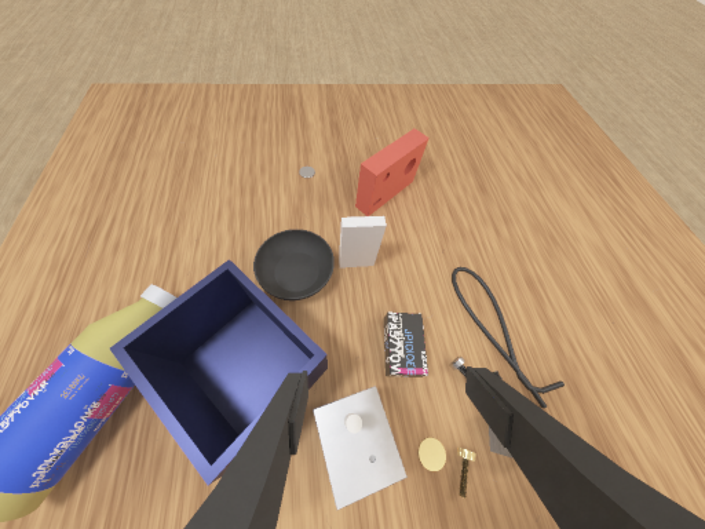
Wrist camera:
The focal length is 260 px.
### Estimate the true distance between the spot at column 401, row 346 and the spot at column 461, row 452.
0.096 m

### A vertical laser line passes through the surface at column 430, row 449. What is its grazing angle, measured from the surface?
90 deg

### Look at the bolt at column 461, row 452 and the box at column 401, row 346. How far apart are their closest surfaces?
0.060 m

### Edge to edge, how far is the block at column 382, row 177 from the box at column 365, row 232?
0.061 m

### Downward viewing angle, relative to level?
62 deg

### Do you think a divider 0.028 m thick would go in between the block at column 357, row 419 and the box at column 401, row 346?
No

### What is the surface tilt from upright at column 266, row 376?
90 deg

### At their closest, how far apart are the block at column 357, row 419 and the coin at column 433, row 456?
0.023 m

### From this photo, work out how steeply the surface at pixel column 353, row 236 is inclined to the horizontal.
90 deg

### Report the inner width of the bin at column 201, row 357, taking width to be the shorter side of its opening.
0.081 m

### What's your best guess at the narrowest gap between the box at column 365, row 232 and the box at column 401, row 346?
0.063 m

